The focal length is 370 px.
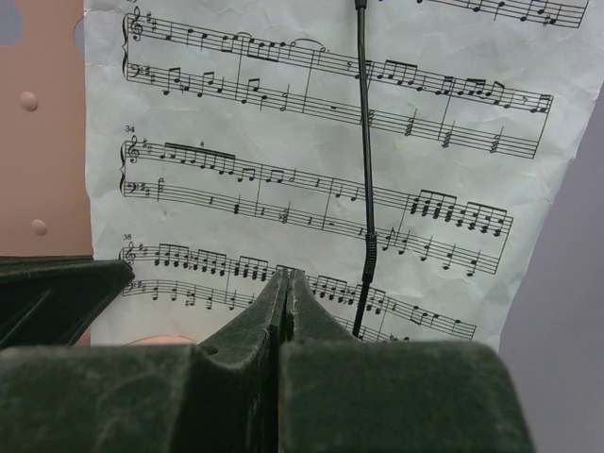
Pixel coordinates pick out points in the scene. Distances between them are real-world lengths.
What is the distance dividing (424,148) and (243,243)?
96 millimetres

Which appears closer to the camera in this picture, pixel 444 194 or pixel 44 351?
pixel 44 351

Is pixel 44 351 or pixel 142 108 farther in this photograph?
pixel 142 108

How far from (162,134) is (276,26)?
0.069 m

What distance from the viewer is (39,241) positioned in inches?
7.67

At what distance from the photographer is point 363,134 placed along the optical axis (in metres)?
0.163

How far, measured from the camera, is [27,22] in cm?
15.9

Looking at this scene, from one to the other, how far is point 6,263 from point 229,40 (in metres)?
0.130

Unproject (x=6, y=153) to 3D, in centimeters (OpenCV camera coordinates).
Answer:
(-14.8, -3.8, 18.1)

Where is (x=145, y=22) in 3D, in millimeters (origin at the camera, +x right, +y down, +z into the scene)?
(-68, -88, 156)

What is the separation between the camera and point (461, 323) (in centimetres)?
17.4

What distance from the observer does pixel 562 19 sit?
143 mm

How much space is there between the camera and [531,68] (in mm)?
149

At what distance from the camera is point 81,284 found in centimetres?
16.5

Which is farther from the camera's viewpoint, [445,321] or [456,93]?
[445,321]

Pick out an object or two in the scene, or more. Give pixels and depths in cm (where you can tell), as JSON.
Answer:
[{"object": "sheet-music page", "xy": [284, 124], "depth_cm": 16.6}, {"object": "thin black retaining wire", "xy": [367, 189]}]

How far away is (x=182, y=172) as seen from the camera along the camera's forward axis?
0.568 feet

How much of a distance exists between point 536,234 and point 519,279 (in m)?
0.022
